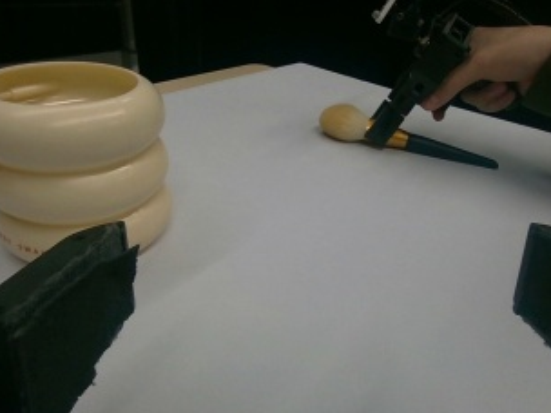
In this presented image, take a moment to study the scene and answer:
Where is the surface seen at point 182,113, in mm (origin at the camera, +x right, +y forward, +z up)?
(-108, 459, 108)

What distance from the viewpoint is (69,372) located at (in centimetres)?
6.4

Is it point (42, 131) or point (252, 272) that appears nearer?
point (42, 131)

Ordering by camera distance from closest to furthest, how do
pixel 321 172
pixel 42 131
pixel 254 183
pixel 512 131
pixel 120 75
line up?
pixel 42 131 < pixel 120 75 < pixel 254 183 < pixel 321 172 < pixel 512 131

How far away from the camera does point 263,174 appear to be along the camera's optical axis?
357 millimetres

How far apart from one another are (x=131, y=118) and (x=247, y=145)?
0.203m

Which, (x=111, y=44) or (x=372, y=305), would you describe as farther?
(x=111, y=44)

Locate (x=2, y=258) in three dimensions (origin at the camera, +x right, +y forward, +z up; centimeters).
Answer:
(-16.5, 24.2, -3.1)

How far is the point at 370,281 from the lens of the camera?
0.834 ft

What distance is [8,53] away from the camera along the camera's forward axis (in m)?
1.499

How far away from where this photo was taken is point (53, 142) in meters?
0.191

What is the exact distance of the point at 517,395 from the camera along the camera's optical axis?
194 mm

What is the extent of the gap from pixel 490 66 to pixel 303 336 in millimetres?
298

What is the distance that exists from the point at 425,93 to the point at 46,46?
1672 millimetres

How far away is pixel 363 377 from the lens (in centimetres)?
19.6

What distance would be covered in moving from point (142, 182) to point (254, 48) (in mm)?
1351

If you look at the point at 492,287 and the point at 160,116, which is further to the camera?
the point at 492,287

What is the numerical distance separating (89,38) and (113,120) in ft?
5.702

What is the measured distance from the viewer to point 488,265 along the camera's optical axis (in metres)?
0.277

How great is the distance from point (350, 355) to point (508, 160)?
34.3 cm

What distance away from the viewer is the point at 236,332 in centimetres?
21.2

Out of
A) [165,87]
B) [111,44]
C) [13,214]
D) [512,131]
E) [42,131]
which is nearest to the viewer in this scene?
[42,131]

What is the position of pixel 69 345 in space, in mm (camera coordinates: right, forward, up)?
(-33, 64, -22)
